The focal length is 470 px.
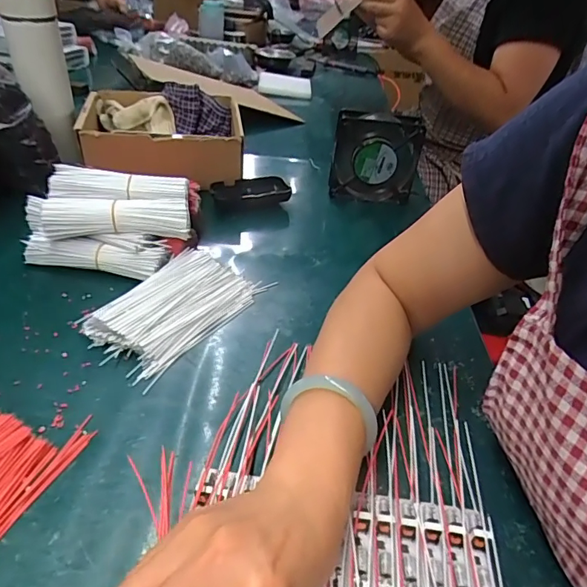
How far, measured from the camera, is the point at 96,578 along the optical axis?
0.268 m

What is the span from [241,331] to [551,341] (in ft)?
0.905

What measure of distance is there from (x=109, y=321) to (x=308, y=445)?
0.739 feet

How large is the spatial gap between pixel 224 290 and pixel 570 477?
0.340 m

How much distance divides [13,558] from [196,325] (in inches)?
8.81

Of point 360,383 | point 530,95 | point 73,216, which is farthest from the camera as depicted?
point 530,95

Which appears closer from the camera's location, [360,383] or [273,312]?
[360,383]

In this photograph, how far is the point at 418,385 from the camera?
41.2 centimetres

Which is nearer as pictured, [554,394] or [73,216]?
[554,394]

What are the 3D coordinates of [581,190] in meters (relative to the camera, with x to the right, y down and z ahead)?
(0.157, -0.056, 0.255)

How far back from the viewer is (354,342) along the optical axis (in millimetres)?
363

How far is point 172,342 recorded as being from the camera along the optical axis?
422 mm

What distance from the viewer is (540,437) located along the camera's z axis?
26.6cm

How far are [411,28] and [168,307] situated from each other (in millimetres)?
742

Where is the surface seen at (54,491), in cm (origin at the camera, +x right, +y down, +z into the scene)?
(-15.8, 13.1, 30.9)

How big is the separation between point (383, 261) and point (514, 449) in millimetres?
176

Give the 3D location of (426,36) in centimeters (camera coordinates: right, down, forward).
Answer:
(24.0, -46.5, 84.5)

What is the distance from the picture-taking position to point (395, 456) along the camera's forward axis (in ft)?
1.148

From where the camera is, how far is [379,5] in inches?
32.08

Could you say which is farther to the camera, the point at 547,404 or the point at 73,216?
the point at 73,216

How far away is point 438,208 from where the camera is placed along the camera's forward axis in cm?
37.1

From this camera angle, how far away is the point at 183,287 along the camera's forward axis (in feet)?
1.545

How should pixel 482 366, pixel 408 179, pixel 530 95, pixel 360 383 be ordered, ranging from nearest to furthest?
pixel 360 383, pixel 482 366, pixel 408 179, pixel 530 95
